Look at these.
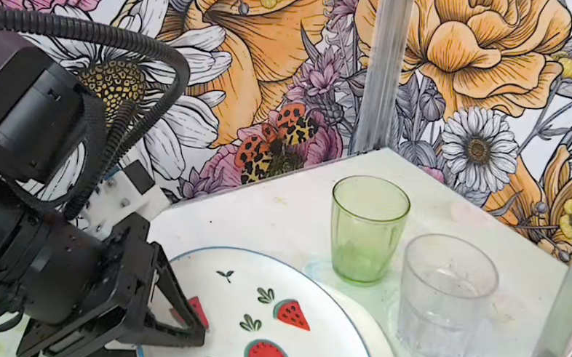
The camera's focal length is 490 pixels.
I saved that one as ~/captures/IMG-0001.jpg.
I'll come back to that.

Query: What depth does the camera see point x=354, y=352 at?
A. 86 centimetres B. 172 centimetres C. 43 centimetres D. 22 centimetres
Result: C
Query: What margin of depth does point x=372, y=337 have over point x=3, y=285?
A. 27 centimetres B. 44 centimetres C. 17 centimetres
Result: C
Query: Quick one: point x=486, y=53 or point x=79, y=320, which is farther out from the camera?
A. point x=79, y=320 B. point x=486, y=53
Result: B
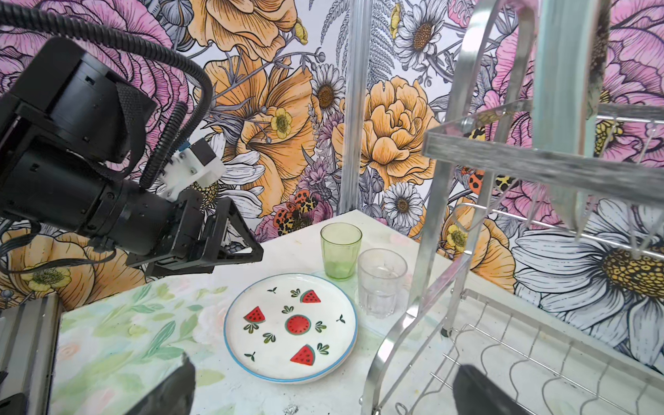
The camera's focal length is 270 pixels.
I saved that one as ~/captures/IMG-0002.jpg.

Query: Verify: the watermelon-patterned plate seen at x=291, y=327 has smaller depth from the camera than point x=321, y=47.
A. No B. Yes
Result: B
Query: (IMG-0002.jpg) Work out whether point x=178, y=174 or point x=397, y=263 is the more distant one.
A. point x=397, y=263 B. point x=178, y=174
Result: A
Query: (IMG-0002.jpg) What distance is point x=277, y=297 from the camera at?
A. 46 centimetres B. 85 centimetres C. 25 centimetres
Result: A
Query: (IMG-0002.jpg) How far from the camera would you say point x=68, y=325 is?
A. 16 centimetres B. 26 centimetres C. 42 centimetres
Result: C
